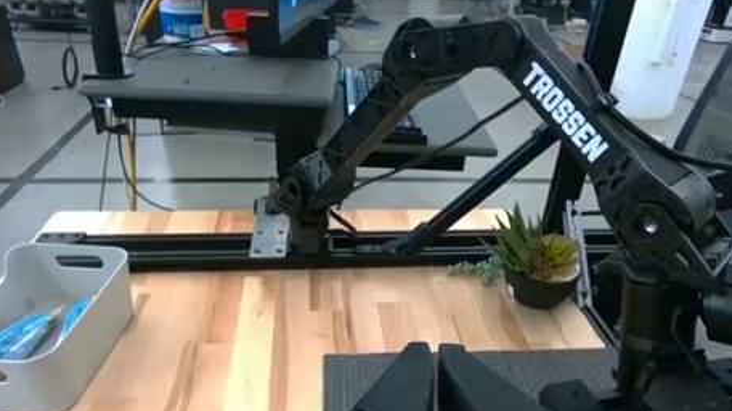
| the white bin near 45,381/the small potted plant closer to camera | The white bin. |
| the small potted plant width estimate | 5 in. |
